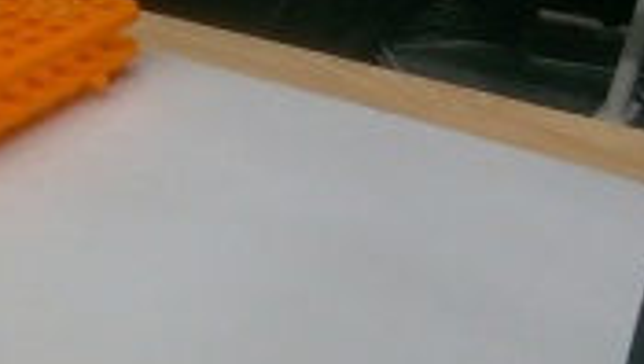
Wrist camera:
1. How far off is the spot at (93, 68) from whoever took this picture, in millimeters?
500
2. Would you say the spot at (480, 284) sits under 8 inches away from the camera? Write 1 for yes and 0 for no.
0
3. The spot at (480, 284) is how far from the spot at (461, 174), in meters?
0.091
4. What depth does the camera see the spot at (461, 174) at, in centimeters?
45.2
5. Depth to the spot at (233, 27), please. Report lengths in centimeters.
175.0
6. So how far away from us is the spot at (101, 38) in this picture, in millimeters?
502
